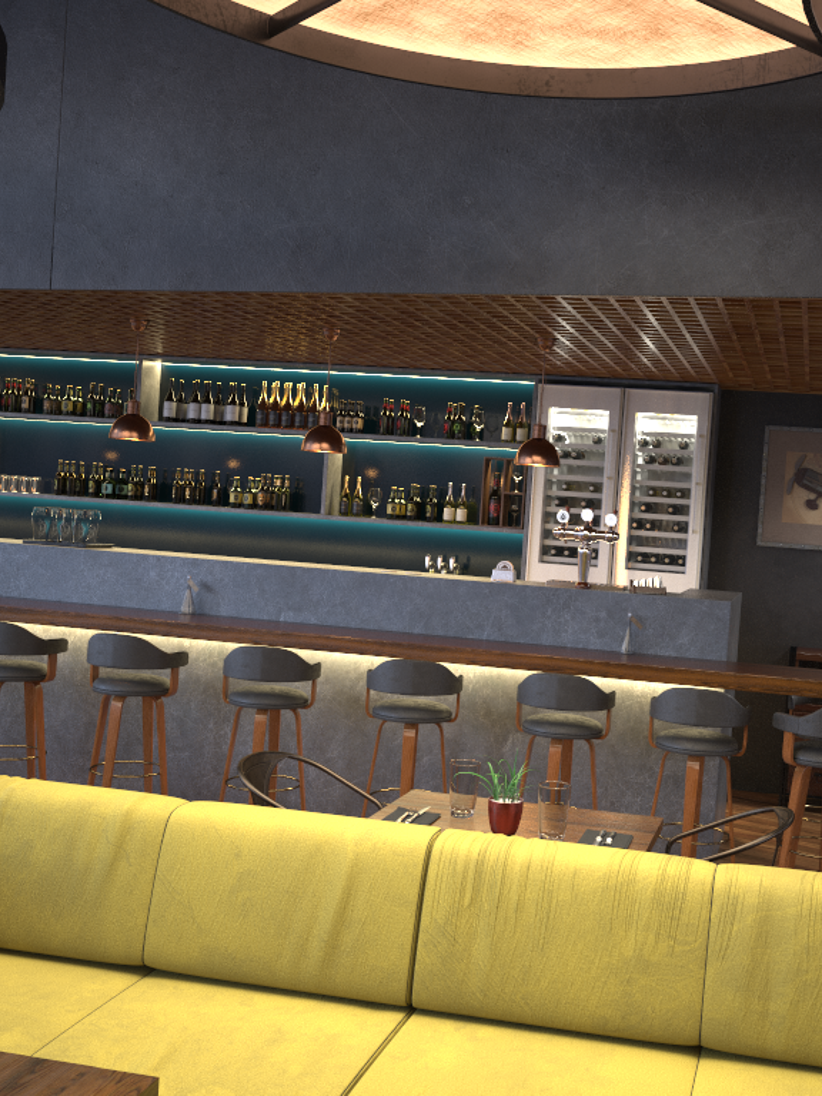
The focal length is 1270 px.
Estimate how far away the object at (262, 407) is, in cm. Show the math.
Opposite edges: (264, 380), (262, 427)
Real size ~ 33.0 cm
Size in the image = sqrt((264 - 262)**2 + (427 - 380)**2) = 47 px
Depth = focal length * real size / size in the image = 1270 * 33.0 / 47 = 891.7 cm
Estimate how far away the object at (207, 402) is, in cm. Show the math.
Opposite edges: (207, 380), (207, 423)
Real size ~ 30.5 cm
Size in the image = 423 - 380 = 43 px
Depth = focal length * real size / size in the image = 1270 * 30.5 / 43 = 900.8 cm
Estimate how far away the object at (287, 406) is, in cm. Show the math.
Opposite edges: (286, 383), (286, 429)
Real size ~ 32.5 cm
Size in the image = 429 - 383 = 46 px
Depth = focal length * real size / size in the image = 1270 * 32.5 / 46 = 897.3 cm
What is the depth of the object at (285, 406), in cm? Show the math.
Opposite edges: (286, 382), (286, 429)
Real size ~ 33.7 cm
Size in the image = 429 - 382 = 47 px
Depth = focal length * real size / size in the image = 1270 * 33.7 / 47 = 910.6 cm
